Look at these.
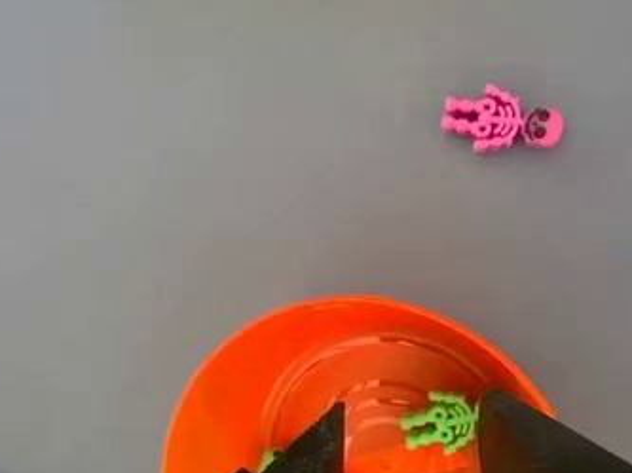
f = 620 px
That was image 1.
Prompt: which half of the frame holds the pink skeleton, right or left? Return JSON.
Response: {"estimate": "right"}

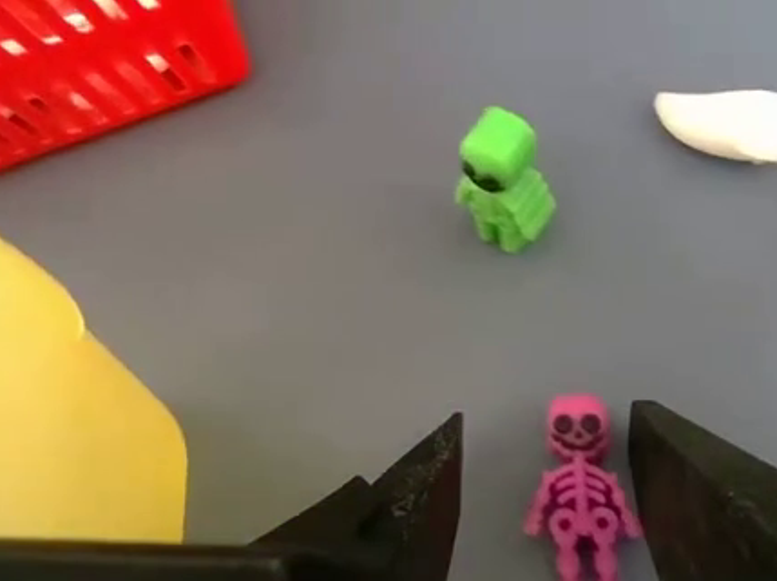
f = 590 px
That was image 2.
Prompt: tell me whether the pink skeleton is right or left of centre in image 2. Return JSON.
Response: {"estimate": "right"}

